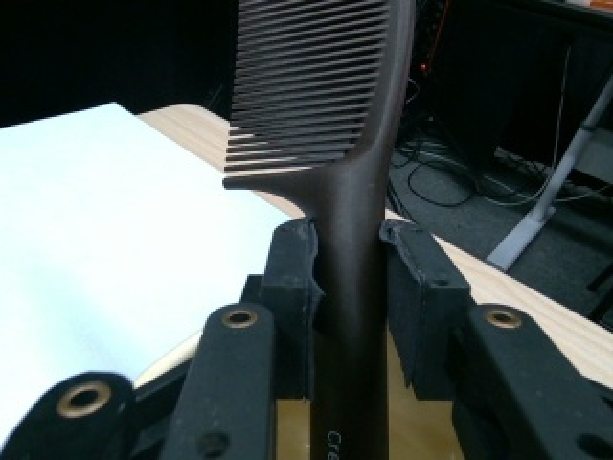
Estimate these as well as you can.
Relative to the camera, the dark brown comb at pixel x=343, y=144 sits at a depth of 9.8 cm.
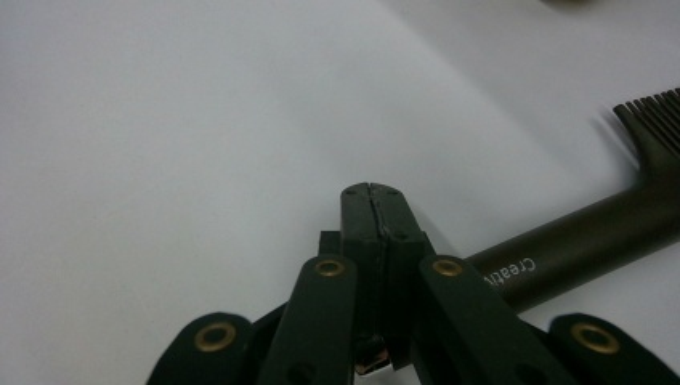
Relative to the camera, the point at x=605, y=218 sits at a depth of 10.1 cm.
